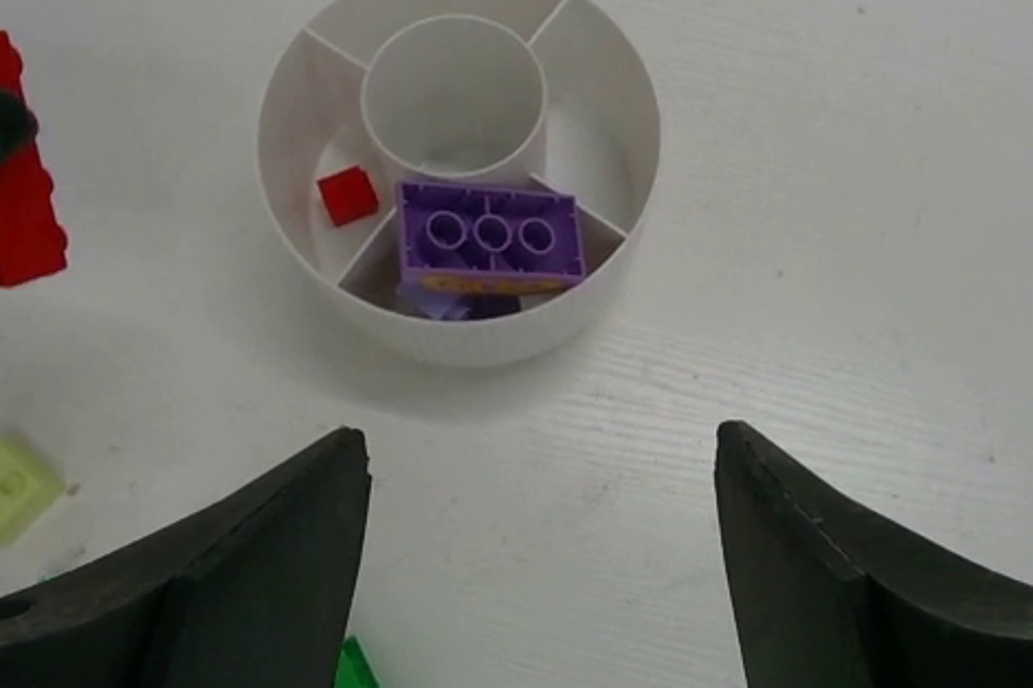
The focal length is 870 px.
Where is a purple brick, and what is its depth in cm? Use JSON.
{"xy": [471, 238], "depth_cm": 28.6}
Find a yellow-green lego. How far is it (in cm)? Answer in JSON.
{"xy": [3, 489], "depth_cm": 34.7}
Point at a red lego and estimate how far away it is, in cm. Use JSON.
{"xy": [350, 198], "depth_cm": 36.4}
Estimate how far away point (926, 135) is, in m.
0.428
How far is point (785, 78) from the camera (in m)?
0.434
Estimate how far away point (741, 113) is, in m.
0.427
